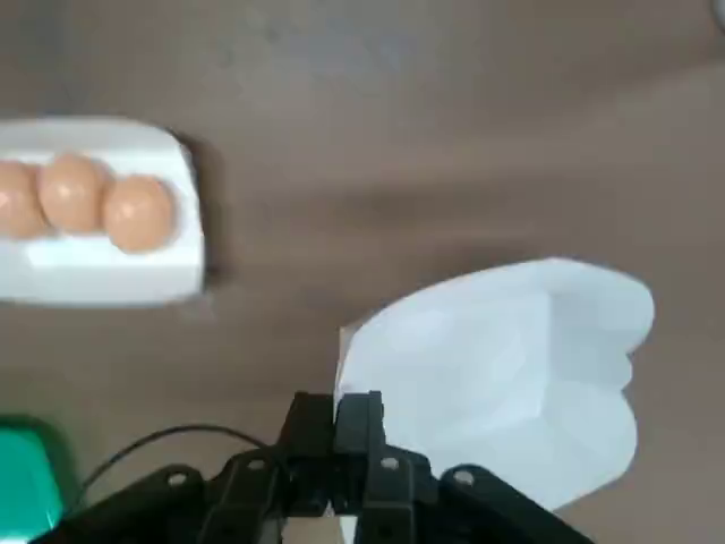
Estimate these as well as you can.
Tell me the distance between the camera and the spot at (113, 279). No need to be exact.
Answer:
33cm.
Determine whether pixel (94, 474) or pixel (557, 247) is closer to the camera.
Answer:
Looks like pixel (557, 247).
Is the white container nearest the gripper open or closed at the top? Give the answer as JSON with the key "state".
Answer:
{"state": "open"}
what is distance between the spot at (113, 279) and pixel (94, 474)
No need to be exact.
Answer:
Roughly 21cm in a straight line.
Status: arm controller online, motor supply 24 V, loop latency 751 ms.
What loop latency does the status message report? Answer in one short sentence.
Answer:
The reported loop latency is 751 ms.
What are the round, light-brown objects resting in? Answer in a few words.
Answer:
a white tray
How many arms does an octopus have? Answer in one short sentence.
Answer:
An octopus has eight arms.
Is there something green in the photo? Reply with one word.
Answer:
Yes
